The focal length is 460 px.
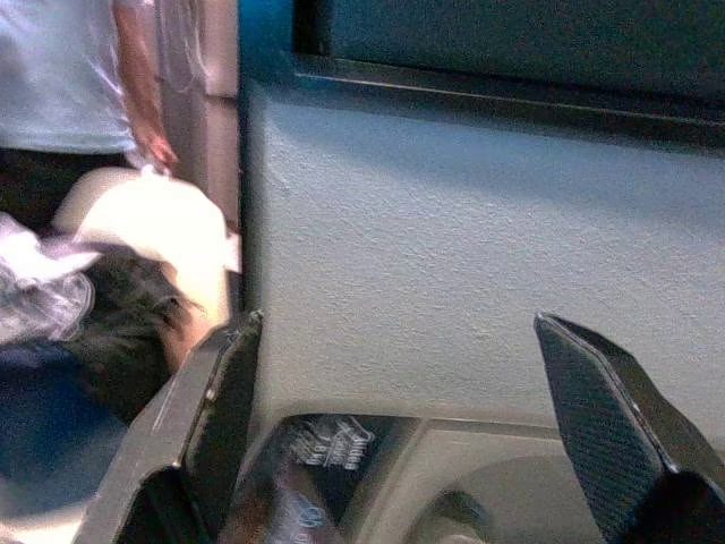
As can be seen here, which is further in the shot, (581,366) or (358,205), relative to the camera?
(358,205)

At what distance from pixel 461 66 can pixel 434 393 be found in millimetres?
292

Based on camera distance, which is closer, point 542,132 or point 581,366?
point 581,366

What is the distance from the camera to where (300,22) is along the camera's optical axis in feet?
1.130

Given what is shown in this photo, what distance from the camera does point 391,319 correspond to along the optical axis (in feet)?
1.411

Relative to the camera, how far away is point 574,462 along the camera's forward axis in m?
0.094

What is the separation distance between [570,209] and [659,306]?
0.397 ft

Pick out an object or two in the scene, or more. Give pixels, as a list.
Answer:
- person (68, 92)

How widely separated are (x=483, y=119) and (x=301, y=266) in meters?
0.202

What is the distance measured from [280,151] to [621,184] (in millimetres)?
273

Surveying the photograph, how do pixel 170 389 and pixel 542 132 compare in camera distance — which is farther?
pixel 542 132

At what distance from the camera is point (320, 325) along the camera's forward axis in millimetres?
445

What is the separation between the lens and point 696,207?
0.351 metres

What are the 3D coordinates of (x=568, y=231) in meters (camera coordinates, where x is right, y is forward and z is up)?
(0.168, 0.375, 0.028)

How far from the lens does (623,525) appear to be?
0.256ft

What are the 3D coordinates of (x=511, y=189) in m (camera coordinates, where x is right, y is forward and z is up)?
(0.119, 0.367, 0.061)

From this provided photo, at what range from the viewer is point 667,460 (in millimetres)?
67

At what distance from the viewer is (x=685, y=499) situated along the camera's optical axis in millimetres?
67
